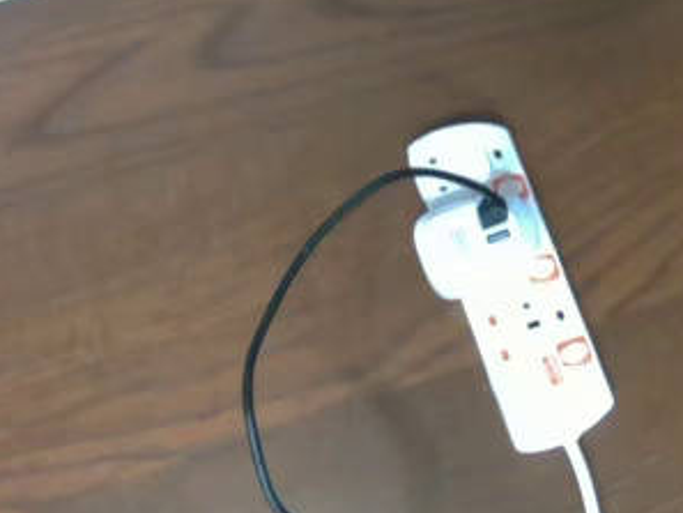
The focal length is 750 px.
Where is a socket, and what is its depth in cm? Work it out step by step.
Pixel: (532, 337)
Edge pixels: (463, 302), (561, 263)
Size in pixels = √((561 − 463)² + (302 − 263)²) = 105 px
Actual size ≈ 6.5 cm
Distance = focal length × actual size / size in pixels = 750 × 6.5 / 105 = 46.4 cm
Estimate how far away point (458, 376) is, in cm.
47.2
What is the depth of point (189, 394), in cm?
47.8
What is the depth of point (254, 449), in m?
0.467
